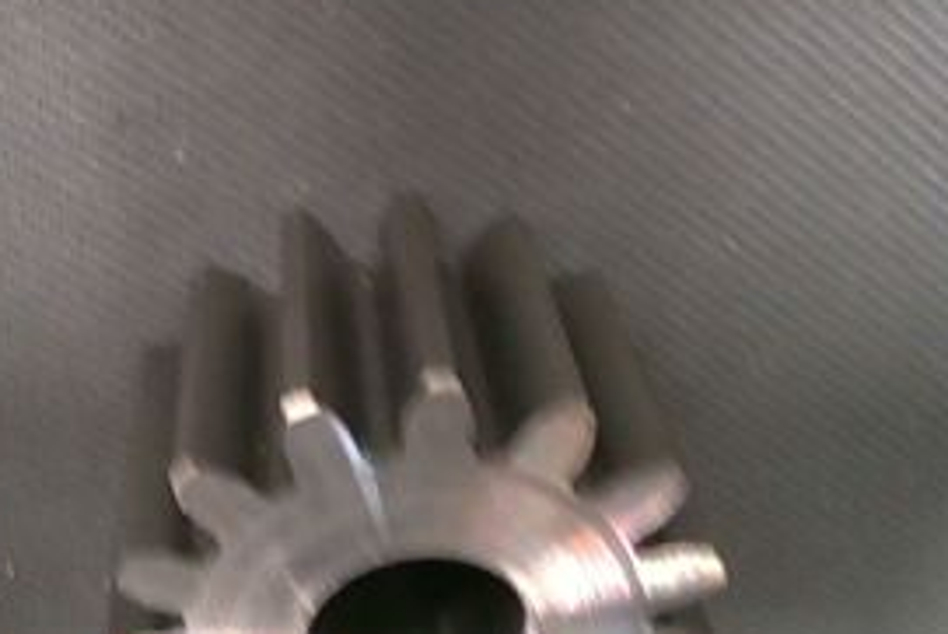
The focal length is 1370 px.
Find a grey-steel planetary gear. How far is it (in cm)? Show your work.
Position in the image: (400, 586)
Edge pixels: (139, 487), (723, 577)
Size in the image = √((723 − 139)² + (577 − 487)²) = 591 px
Real size ≈ 4.1 cm
Distance from the camera = focal length × real size ÷ size in the image = 1370 × 4.1 ÷ 591 = 9.5 cm
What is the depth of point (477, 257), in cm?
10.2
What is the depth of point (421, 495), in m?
0.084
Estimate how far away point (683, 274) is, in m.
0.107
